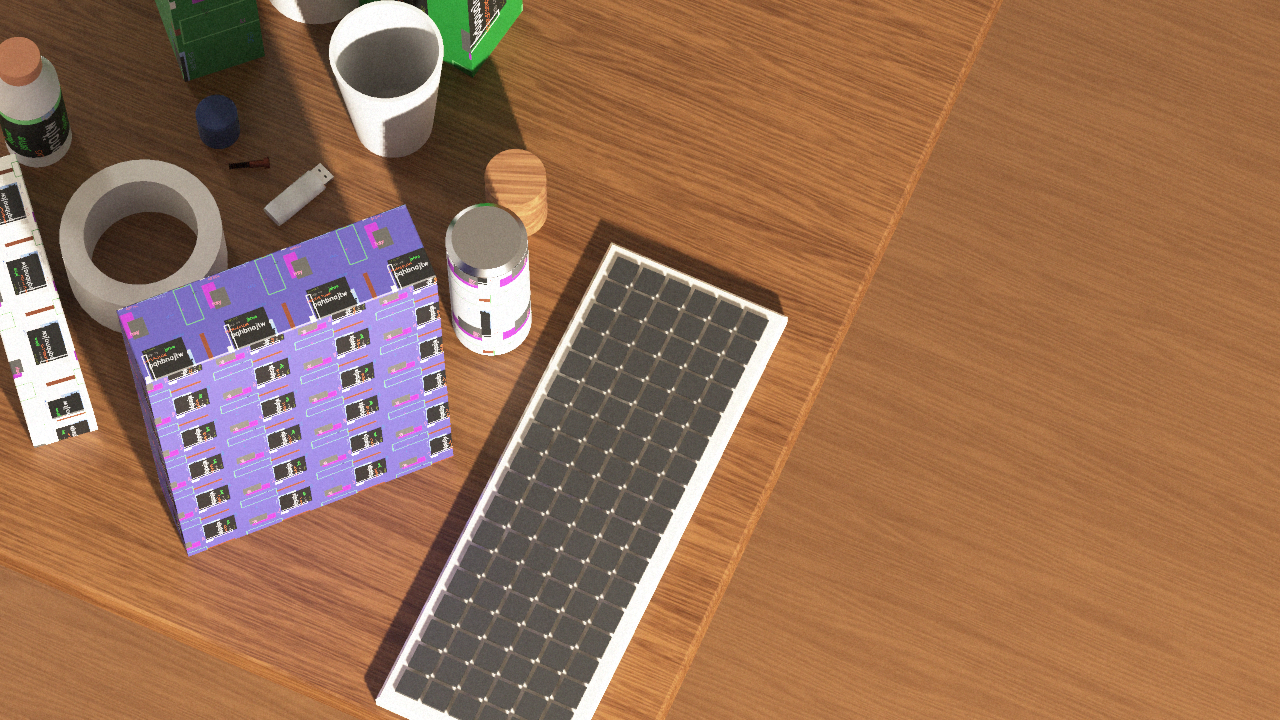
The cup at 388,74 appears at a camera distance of 10.3 feet.
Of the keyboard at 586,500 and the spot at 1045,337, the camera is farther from the spot at 1045,337.
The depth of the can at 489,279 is 9.7 feet.
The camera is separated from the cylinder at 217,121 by 10.2 feet.
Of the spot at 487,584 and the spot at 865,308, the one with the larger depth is the spot at 865,308.
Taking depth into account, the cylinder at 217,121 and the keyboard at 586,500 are 1.2 feet apart.
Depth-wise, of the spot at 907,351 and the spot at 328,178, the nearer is the spot at 328,178.
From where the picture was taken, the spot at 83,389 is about 9.9 feet away.
